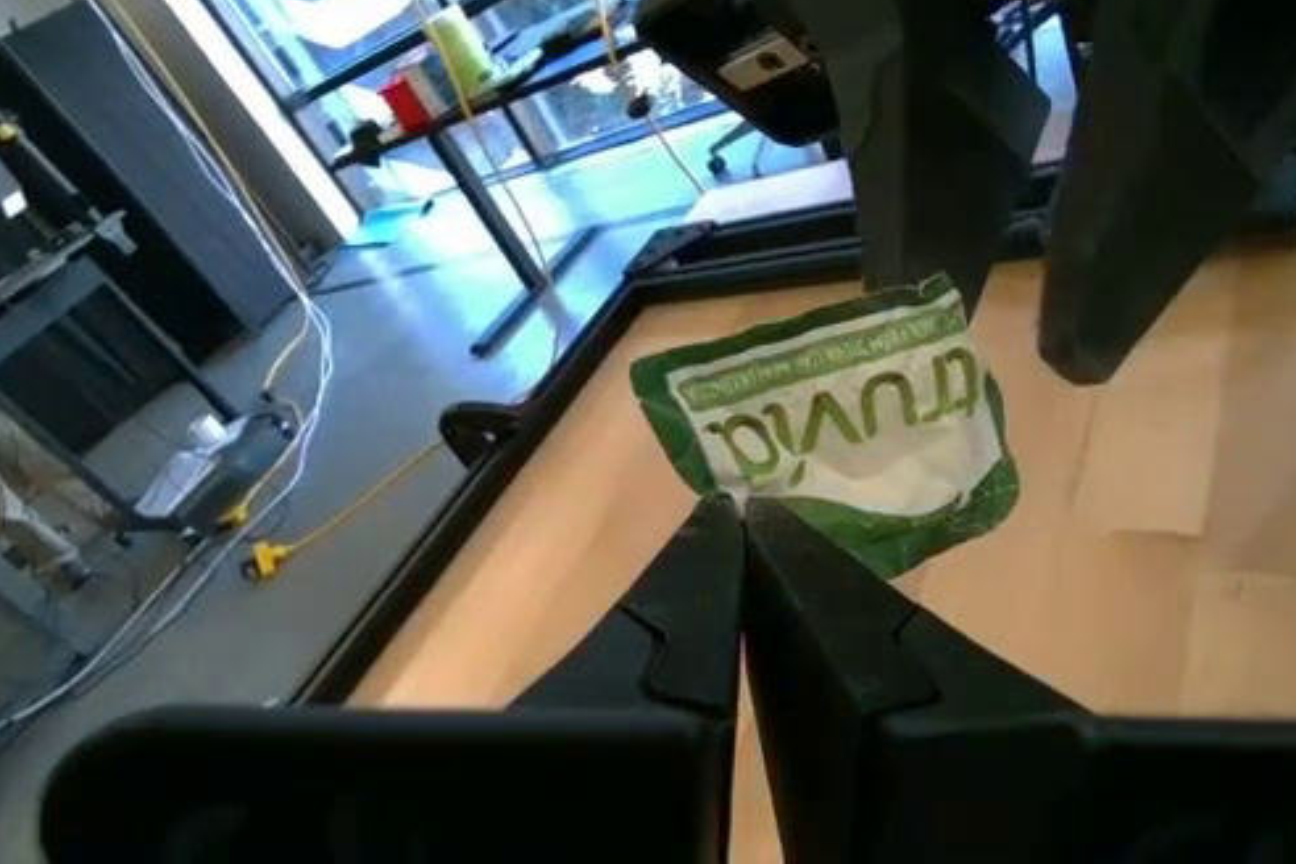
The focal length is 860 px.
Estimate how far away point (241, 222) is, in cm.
427.7
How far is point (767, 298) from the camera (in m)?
0.574
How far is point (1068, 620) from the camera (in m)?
0.302
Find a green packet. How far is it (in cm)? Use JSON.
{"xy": [831, 412], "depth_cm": 11.7}
